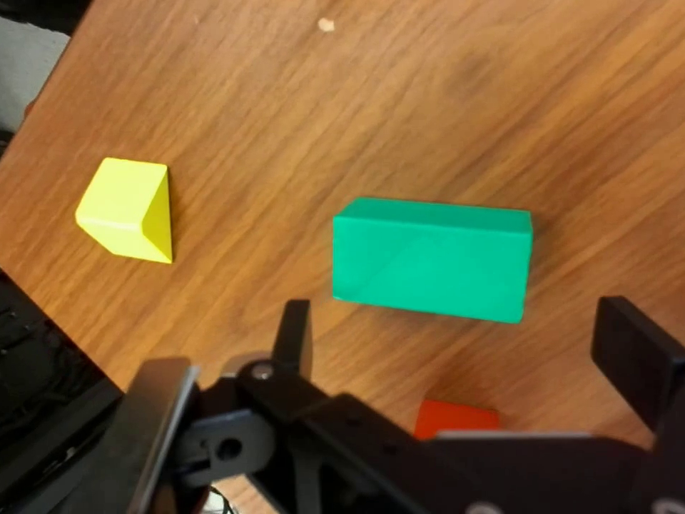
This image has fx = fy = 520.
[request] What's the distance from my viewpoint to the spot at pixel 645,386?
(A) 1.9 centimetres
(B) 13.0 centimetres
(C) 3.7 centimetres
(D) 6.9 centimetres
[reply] B
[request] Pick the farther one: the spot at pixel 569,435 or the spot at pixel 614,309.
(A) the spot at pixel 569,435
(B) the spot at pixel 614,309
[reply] B
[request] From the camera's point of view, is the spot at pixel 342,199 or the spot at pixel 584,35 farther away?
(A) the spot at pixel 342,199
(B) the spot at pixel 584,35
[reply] A
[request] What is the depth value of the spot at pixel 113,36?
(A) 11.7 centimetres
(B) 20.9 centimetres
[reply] B
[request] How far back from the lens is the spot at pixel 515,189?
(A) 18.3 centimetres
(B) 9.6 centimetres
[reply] A
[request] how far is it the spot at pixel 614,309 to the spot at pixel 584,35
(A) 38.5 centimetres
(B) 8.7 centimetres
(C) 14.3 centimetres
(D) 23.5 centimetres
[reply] B
